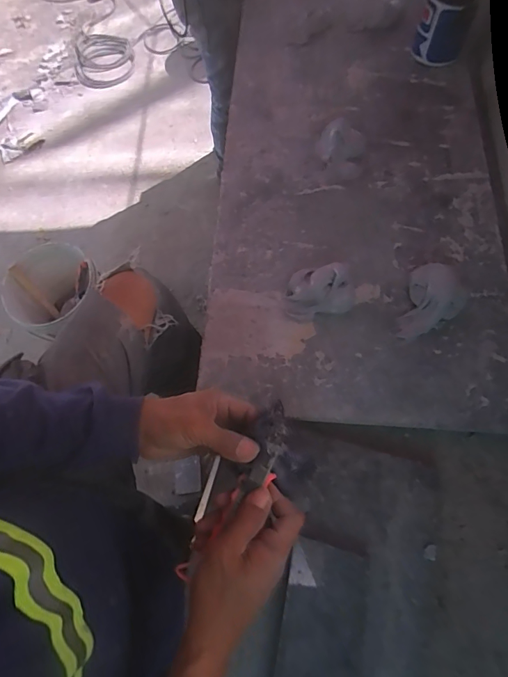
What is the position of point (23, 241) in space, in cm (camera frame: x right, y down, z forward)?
(-101.0, -43.0, 171.9)

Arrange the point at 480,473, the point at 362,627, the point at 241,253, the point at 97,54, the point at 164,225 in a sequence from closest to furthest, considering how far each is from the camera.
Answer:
the point at 362,627 → the point at 480,473 → the point at 241,253 → the point at 164,225 → the point at 97,54

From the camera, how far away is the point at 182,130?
1814 millimetres

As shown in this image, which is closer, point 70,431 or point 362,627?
point 70,431

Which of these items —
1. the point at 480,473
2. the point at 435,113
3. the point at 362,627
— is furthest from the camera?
the point at 435,113

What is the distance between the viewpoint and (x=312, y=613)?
1.683ft

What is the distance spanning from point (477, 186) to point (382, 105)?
0.841ft

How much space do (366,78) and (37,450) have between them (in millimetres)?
898

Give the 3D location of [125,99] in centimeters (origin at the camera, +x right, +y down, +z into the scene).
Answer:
(-65.3, -122.1, 195.3)

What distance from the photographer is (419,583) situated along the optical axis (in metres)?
0.530

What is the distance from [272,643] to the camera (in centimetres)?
51.5

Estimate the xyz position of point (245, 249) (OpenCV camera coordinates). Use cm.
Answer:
(-1.5, -15.7, 68.9)

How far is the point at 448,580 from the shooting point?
0.548 metres

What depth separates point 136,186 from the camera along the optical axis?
1744mm

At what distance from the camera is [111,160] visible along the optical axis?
5.878 ft

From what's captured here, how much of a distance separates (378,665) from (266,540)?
0.283 meters

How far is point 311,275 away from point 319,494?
32.4cm

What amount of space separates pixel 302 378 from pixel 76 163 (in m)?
1.730

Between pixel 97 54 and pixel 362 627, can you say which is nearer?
pixel 362 627

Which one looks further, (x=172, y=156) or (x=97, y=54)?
(x=97, y=54)

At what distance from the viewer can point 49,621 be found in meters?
0.287

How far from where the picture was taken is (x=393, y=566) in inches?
21.16

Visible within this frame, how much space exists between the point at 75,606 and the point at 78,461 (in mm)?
129
